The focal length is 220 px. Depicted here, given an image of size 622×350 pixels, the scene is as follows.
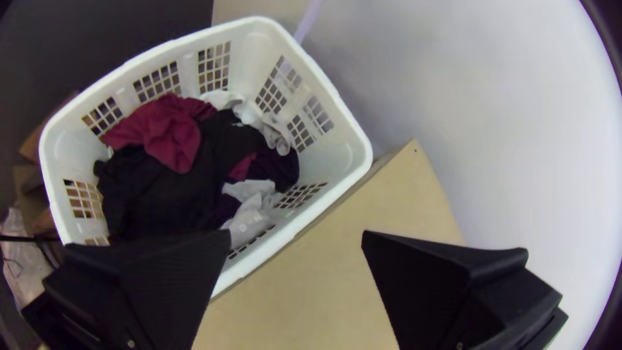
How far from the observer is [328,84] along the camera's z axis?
41.3cm

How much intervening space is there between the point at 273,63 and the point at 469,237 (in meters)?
0.741

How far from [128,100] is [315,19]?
527 mm

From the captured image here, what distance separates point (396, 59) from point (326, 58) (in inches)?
8.85

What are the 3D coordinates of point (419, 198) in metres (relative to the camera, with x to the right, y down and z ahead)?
(0.266, 0.040, 0.426)

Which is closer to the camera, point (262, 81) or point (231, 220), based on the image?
point (231, 220)

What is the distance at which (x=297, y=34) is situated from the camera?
586 mm

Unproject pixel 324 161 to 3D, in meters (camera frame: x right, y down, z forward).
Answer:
(0.066, -0.040, 0.498)

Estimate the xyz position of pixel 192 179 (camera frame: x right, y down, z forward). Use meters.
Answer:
(-0.199, 0.000, 0.399)

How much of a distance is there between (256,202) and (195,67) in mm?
324

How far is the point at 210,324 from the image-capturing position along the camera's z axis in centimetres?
25.2

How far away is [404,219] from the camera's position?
39.9 centimetres

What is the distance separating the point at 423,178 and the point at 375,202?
162mm

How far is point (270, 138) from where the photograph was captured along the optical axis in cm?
54.4

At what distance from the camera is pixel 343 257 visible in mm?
340

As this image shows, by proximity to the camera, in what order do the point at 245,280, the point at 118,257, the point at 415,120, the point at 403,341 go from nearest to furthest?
the point at 118,257, the point at 403,341, the point at 245,280, the point at 415,120

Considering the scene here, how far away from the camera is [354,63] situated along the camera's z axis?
0.533 meters

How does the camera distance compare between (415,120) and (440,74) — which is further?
(415,120)

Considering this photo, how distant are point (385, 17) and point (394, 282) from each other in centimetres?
53.6

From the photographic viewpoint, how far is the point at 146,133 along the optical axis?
0.356m

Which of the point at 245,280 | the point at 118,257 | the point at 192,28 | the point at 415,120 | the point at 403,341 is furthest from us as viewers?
the point at 192,28

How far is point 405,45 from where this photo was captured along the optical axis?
0.394m

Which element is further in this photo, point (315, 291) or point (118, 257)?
point (315, 291)
